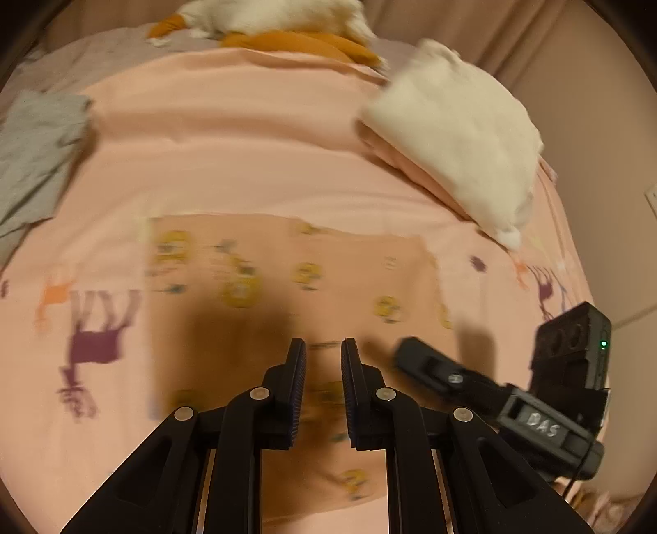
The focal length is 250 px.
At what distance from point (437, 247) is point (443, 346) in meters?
0.115

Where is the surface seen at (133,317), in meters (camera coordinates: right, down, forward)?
(-0.152, 0.027, 0.155)

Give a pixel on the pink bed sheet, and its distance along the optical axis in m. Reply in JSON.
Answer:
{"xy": [230, 136], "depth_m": 0.254}

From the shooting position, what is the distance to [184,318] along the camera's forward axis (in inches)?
6.55

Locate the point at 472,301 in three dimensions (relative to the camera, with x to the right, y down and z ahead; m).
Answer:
(0.161, 0.020, 0.248)

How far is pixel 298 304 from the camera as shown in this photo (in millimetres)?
195

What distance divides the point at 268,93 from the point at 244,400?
0.320 meters

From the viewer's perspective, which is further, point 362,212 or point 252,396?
point 362,212

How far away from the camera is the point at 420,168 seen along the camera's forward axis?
281 mm

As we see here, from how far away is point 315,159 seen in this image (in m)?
0.281

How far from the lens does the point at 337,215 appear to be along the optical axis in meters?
0.247

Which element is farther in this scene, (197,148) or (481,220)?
(481,220)

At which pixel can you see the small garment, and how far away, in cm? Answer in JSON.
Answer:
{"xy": [288, 279], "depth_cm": 20.1}

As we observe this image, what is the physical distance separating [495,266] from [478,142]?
0.544ft

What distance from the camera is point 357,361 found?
0.100 metres

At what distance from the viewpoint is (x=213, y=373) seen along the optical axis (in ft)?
0.515

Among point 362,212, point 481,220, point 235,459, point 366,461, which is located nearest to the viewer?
point 235,459

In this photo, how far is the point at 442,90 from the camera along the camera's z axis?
0.225 m

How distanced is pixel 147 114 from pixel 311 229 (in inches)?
10.37
